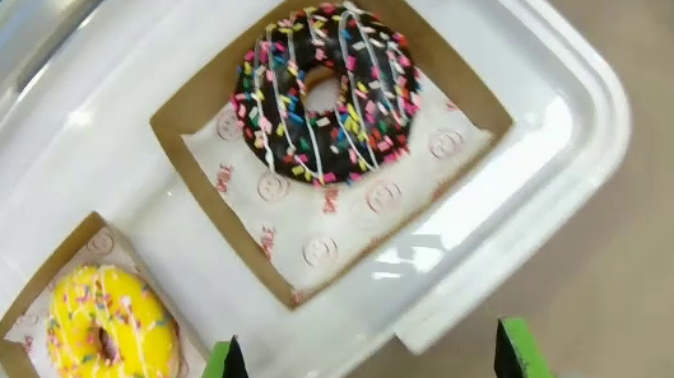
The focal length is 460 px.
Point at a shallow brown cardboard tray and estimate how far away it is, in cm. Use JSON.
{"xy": [201, 97], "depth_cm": 24.0}
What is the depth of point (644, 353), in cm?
22.9
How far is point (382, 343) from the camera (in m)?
0.24
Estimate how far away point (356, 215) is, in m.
0.24
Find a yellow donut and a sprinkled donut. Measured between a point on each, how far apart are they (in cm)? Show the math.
Yellow donut: pixel (122, 376), depth ≈ 21.5 cm
Sprinkled donut: pixel (331, 147), depth ≈ 21.3 cm
Offset across the image ≈ 16.6 cm
Depth offset = 21.5 − 21.3 = 0.2 cm
Total distance = √(offset across the image² + depth offset²) = √(16.6² + 0.2²) = 16.6 cm
